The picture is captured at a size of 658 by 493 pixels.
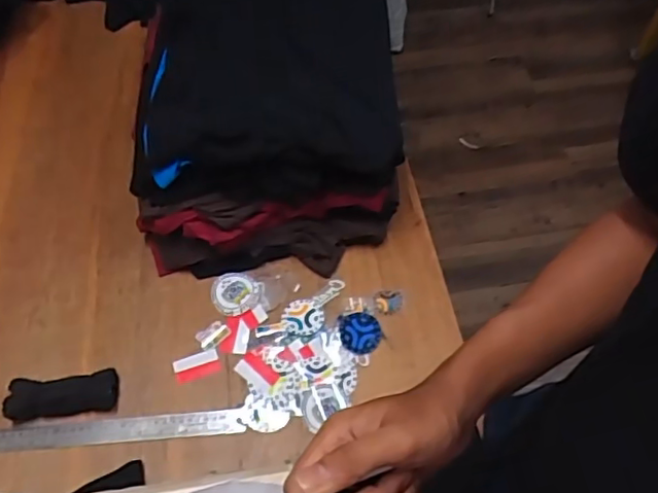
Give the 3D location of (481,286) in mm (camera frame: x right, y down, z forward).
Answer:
(435, 114, 1725)

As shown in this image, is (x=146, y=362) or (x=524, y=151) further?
(x=524, y=151)

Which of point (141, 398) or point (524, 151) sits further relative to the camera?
point (524, 151)

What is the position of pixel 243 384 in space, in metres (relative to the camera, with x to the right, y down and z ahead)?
(-0.107, 0.174, 0.777)

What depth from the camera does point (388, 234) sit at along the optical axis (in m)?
0.885

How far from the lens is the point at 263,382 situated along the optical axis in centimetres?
77.0

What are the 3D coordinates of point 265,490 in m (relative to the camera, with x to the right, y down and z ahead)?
(-0.053, 0.204, 0.517)

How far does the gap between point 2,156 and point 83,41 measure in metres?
0.279

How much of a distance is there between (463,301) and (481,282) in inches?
3.25

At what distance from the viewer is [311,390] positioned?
0.762 m

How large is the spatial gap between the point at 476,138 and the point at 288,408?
1489 millimetres

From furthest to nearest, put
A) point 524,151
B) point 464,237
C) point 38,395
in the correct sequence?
1. point 524,151
2. point 464,237
3. point 38,395

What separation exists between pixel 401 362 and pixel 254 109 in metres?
0.378

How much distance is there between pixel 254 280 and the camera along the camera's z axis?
2.761ft

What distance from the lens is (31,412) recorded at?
2.431 feet

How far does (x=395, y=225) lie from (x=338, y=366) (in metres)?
0.234

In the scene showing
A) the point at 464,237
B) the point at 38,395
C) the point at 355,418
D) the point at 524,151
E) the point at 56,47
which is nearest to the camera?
the point at 355,418

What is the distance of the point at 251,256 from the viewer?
2.796 ft

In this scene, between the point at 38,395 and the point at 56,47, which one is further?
the point at 56,47

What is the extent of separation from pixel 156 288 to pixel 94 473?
0.801ft

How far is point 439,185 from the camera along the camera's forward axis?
191.9 centimetres

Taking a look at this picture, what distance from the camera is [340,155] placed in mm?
762

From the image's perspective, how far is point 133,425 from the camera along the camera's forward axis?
0.749 m
